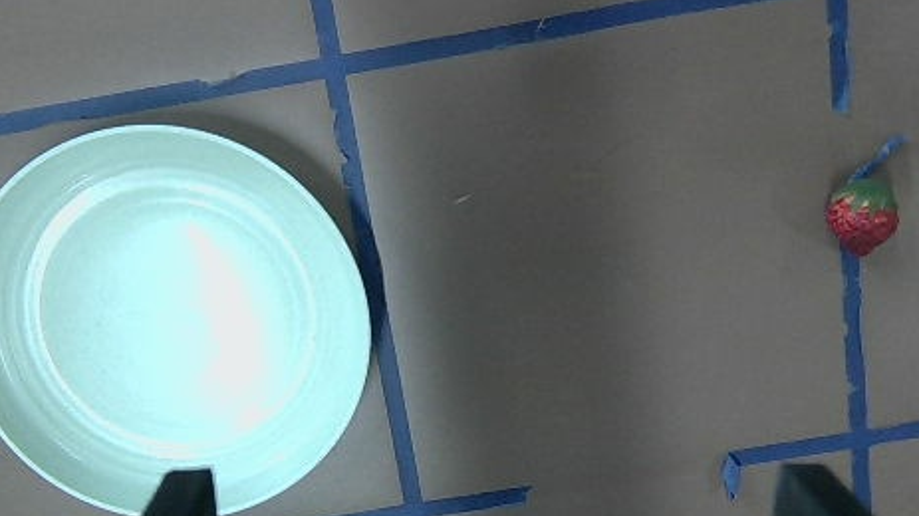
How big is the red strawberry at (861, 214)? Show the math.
Physical size ≈ 3.0 cm
Opposite edges: (836, 234), (890, 193)
Size in pixels = √((890 − 836)² + (234 − 193)²) = 68 px
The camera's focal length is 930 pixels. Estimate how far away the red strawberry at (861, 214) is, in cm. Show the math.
Distance = focal length × physical size / size in pixels = 930 × 3.0 / 68 = 41.0 cm
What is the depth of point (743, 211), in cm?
45.9
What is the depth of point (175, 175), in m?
0.44
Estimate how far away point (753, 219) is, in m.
0.46
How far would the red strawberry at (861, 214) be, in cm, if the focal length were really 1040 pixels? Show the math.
Distance = focal length × physical size / size in pixels = 1040 × 3.0 / 68 = 45.9 cm
